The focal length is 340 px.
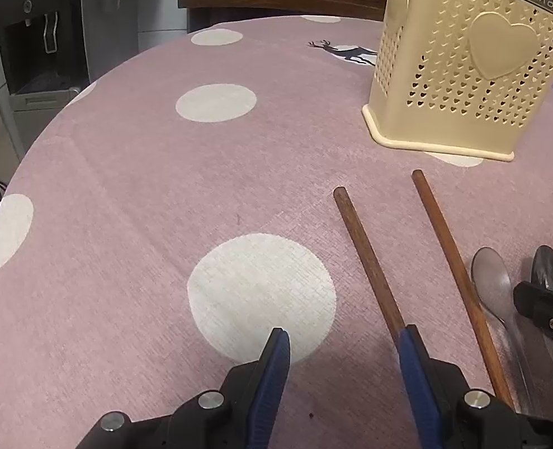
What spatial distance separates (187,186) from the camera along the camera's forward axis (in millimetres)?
204

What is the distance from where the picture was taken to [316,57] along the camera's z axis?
1.175ft

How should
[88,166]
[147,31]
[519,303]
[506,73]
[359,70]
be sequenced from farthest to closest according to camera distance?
[147,31] → [359,70] → [88,166] → [506,73] → [519,303]

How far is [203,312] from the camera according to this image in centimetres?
14.8

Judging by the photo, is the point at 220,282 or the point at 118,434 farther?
the point at 220,282

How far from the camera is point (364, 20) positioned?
509 millimetres

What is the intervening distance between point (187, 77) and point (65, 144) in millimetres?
136

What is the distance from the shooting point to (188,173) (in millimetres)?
213

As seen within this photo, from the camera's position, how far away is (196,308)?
150 mm

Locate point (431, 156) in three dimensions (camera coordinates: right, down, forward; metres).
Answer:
(0.114, -0.052, 0.234)

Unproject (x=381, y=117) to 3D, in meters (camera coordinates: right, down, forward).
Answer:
(0.074, -0.079, 0.233)

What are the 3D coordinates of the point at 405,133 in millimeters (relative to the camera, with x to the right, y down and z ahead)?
(91, -68, 232)

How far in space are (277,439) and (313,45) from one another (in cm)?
41.5

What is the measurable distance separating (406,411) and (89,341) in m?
0.142

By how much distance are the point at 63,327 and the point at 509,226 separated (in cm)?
26.8

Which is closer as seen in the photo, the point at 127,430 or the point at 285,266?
the point at 127,430

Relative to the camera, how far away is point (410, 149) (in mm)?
238

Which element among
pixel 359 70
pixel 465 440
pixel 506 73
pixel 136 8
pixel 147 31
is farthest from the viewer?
pixel 147 31

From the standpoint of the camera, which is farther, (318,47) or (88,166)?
(318,47)

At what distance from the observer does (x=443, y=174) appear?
8.67 inches

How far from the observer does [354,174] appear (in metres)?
0.213
